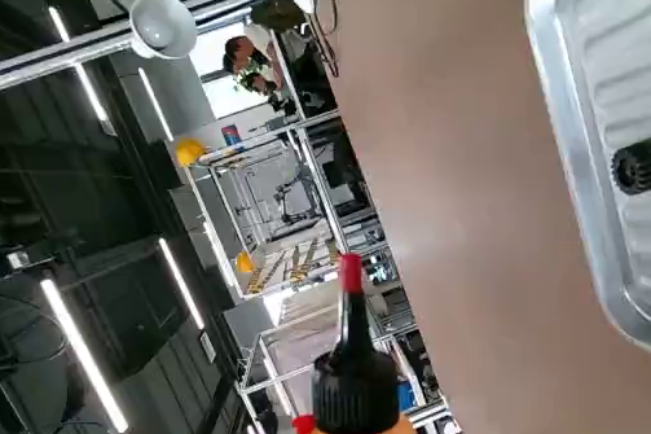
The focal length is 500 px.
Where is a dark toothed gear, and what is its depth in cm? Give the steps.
Pixel: (638, 165)
Endpoints: (633, 144), (650, 189)
Span in pixels = √((650 - 633)² + (189 - 144)²) = 48 px
Real span ≈ 2.1 cm
Distance from the camera = focal length · real span / span in pixels = 500 · 2.1 / 48 = 21.9 cm
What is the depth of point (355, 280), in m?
0.117
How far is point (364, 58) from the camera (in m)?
0.727
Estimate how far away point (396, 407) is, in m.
0.121
